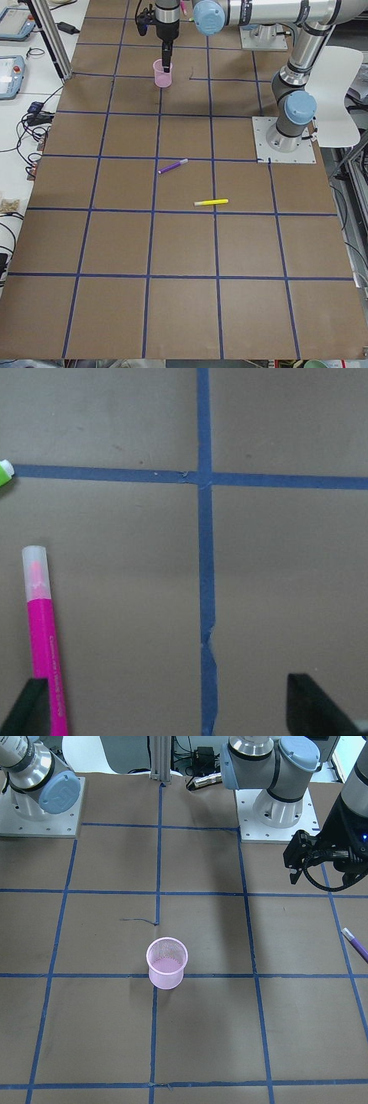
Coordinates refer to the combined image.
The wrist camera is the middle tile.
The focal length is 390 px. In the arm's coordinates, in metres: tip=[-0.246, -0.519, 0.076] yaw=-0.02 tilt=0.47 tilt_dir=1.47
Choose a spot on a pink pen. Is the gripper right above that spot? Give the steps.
Pink pen: pixel (44, 654)
Spot straight below the gripper: (152, 687)
Offset right in the image ≈ -0.065 m
Offset up in the image ≈ 0.019 m
Image right, in the arm's axes = (cos(yaw), sin(yaw)) = (cos(-0.02), sin(-0.02)) = (1.000, -0.020)
Image up, in the arm's axes = (-sin(yaw), cos(yaw)) = (0.020, 1.000)
Move = offset right × image right + offset up × image up = -0.065 × (1.000, -0.020) + 0.019 × (0.020, 1.000) = (-0.065, 0.020) m
New position = tip + move = (-0.246, -0.519) + (-0.065, 0.020) = (-0.311, -0.499) m
Distance to move = √((-0.065)² + 0.020²) = 0.068 m
Lined up (within 0.02 m)? 0.068 ≥ 0.02, so no
